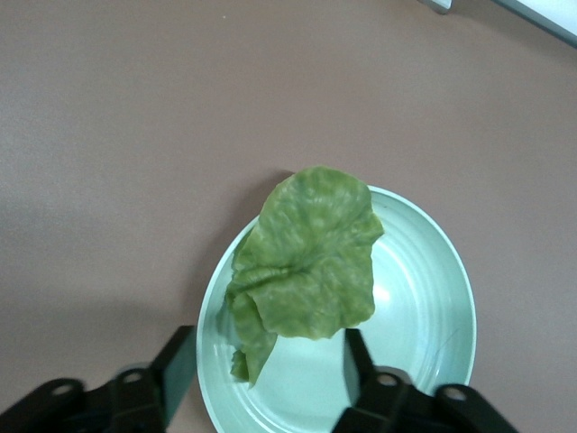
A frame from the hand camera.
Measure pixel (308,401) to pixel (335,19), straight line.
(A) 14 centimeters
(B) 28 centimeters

(B) 28 centimeters

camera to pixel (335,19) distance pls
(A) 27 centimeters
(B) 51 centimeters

(A) 27 centimeters

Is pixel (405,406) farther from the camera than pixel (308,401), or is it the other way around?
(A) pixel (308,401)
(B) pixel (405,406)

(A) pixel (308,401)

